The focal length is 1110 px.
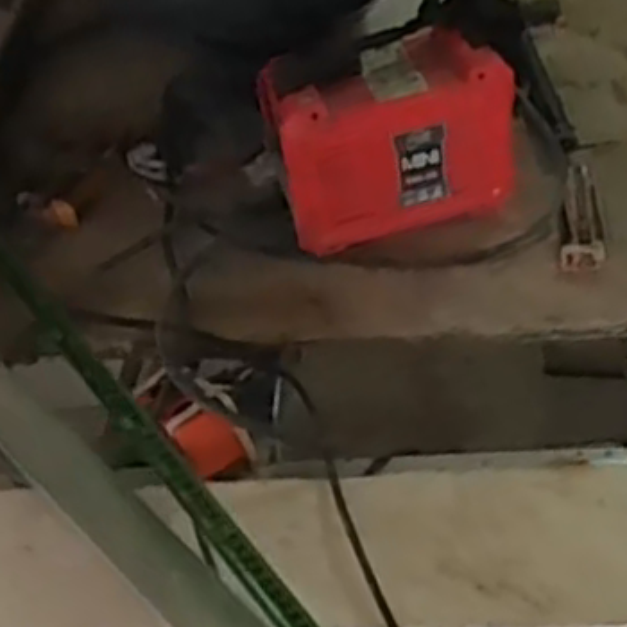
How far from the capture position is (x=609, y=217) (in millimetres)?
1042

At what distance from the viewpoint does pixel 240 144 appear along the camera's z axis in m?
1.114

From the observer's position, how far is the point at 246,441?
906 mm

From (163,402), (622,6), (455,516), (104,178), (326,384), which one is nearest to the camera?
(455,516)

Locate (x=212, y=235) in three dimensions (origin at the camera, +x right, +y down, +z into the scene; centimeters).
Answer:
(-9.5, -7.3, 106.0)

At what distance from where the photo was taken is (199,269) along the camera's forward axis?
38.95 inches

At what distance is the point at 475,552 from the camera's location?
2.627 feet

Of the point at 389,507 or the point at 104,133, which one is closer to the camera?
the point at 389,507

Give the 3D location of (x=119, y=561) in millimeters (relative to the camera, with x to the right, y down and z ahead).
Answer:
(-141, 181, 810)

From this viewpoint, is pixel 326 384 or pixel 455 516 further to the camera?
pixel 326 384

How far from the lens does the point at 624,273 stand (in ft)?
3.209

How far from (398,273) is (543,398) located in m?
0.926

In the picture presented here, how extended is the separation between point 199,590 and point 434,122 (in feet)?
1.459

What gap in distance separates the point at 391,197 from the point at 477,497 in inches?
11.78

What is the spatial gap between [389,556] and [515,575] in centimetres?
9.4

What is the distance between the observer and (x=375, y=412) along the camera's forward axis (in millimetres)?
1842

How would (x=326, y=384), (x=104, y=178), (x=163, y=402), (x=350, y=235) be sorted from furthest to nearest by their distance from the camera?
(x=326, y=384) > (x=104, y=178) > (x=350, y=235) > (x=163, y=402)

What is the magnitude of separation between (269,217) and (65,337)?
0.996ft

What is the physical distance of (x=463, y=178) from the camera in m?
1.017

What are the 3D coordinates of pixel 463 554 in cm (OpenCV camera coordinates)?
(11.0, 17.7, 80.1)

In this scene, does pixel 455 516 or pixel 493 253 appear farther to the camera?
pixel 493 253

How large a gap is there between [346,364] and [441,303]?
2.759 ft

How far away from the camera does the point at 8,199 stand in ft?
3.710
